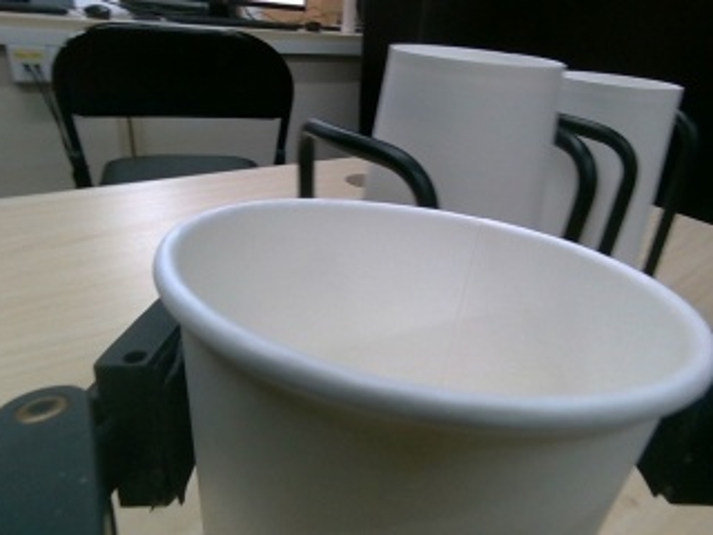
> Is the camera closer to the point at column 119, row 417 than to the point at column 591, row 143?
Yes.
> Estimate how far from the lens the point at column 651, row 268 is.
Its depth is about 9.8 inches.
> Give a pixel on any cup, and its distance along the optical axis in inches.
column 415, row 335, 4.1 inches
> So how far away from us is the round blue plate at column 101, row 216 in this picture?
I can't answer that: there isn't a round blue plate in the photo.
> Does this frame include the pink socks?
No.
